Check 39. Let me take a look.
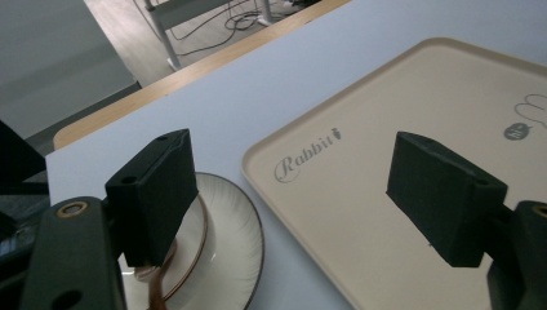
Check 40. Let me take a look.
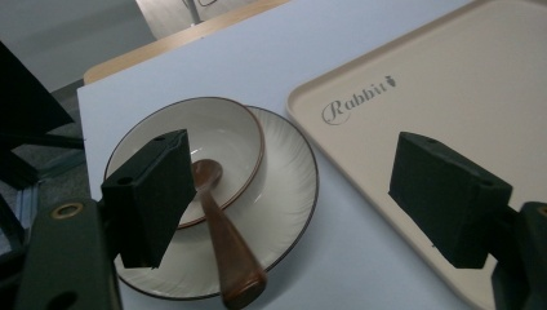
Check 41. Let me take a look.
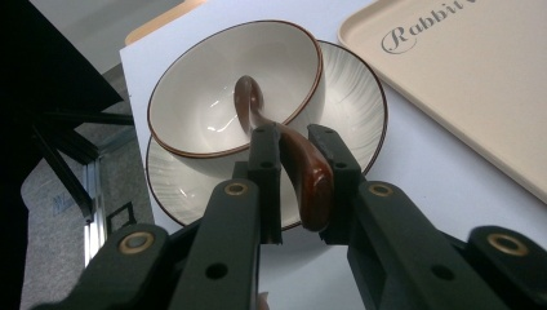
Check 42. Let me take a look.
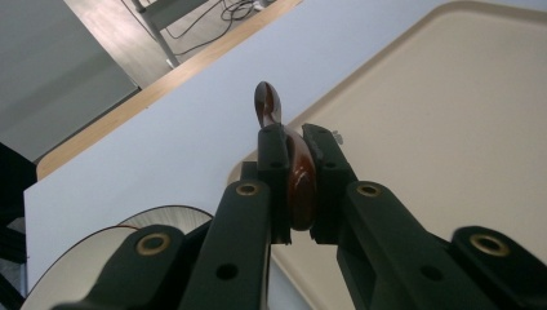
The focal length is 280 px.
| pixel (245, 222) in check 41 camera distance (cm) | 6.4 |
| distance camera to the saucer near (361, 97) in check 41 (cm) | 20.5 |
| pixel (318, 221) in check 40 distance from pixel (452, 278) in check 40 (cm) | 9.7 |
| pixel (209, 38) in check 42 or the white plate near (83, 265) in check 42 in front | white plate near (83, 265) in check 42 |
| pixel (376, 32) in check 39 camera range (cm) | 49.4 |
